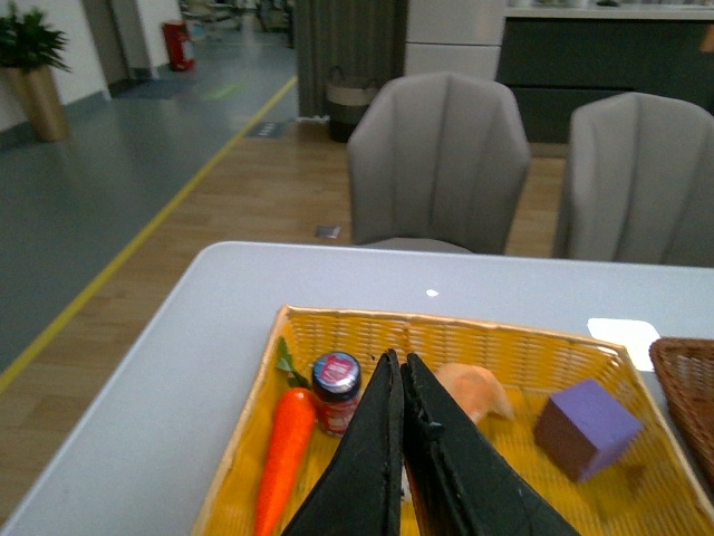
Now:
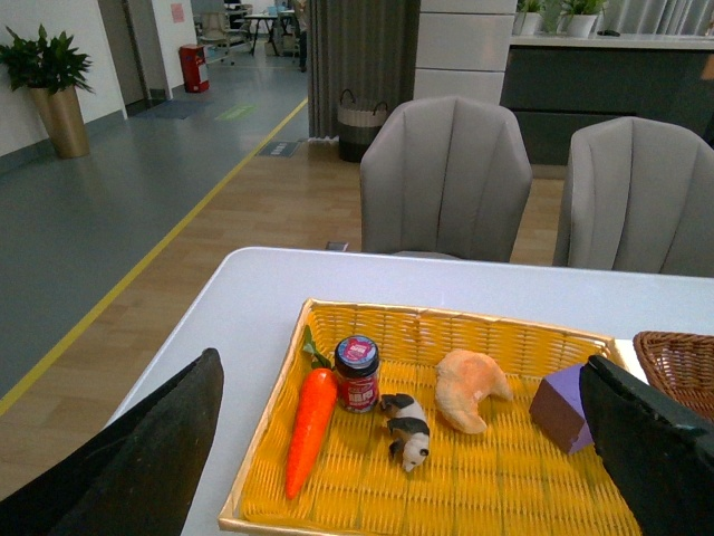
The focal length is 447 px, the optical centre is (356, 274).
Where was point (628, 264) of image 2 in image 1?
[632, 250]
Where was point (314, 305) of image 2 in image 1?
[290, 313]
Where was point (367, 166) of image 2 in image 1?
[355, 150]
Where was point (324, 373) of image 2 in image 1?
[300, 393]
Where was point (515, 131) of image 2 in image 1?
[512, 109]
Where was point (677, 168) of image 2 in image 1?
[686, 147]
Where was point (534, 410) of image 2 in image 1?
[538, 431]
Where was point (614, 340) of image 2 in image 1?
[626, 348]
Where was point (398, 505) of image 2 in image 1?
out of view
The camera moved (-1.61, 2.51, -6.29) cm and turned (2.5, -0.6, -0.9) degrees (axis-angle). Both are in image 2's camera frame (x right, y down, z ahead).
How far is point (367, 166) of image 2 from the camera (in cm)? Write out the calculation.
In image 1: (355, 150)
Lens distortion: small
Without the rotation = (355, 150) rotated by (-2.5, 0.6, 0.9) degrees = (361, 171)
Parallax in x = 361 - 367 = -6 px, too small to triangulate
Estimated depth ~ 109.7 cm
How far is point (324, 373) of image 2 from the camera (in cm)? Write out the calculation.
In image 1: (300, 393)
Lens distortion: small
Without the rotation = (300, 393) rotated by (-2.5, 0.6, 0.9) degrees = (302, 413)
Parallax in y = 413 - 373 = 40 px
Pixels from centre = 413 - 274 = 139 px
Depth = (focal length * move down - pixels from centre * move ahead) / parallax = (447 * 2.51 - 139 * (-6.29)) / 40 = (1121.97 - (-874.31)) / 40 = 1996.28 / 40 = 49.9 cm
